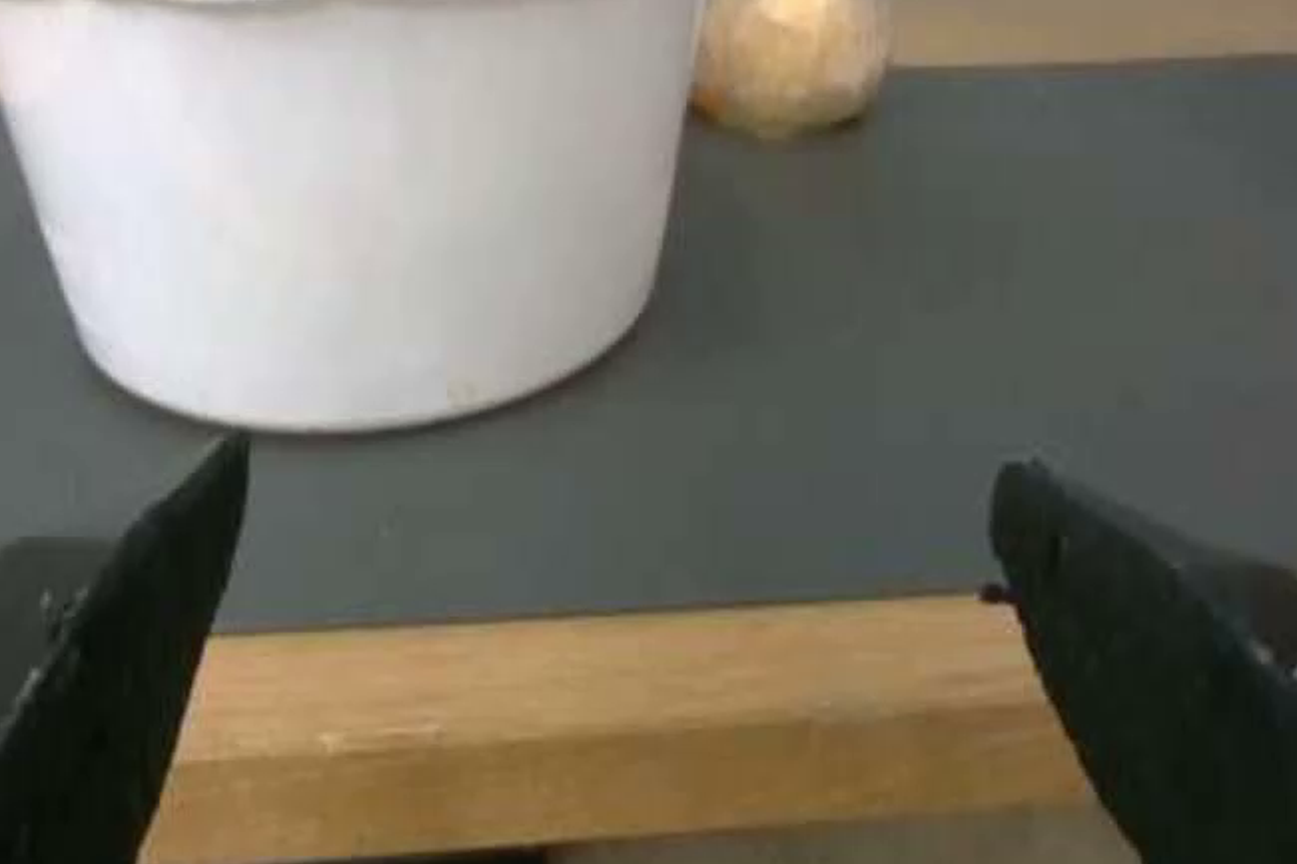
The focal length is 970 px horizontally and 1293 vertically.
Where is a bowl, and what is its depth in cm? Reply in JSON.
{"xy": [346, 150], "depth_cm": 22.9}
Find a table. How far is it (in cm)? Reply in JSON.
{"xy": [543, 707], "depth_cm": 20.4}
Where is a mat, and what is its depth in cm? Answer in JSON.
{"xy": [982, 312], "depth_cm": 33.3}
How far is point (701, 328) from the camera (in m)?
0.324
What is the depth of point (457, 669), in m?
0.211
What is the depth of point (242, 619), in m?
0.221
